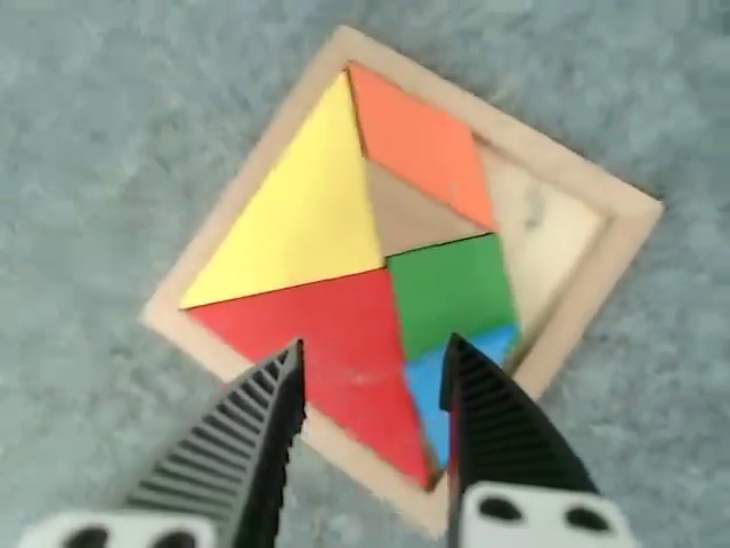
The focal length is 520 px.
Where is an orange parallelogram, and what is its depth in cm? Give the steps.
Pixel: (415, 138)
Edges: (402, 179), (446, 112)
Span in the image = √((446 − 402)² + (179 − 112)²) = 80 px
Physical span ≈ 2.5 cm
Distance = focal length × physical span / span in the image = 520 × 2.5 / 80 = 16.2 cm
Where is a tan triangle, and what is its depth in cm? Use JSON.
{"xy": [404, 217], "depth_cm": 15.9}
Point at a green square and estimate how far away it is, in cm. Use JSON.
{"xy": [451, 291], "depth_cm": 15.7}
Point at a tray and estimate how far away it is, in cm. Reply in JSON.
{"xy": [626, 224], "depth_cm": 15.5}
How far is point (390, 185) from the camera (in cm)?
16.0
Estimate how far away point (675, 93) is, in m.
0.163
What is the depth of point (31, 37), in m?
0.182
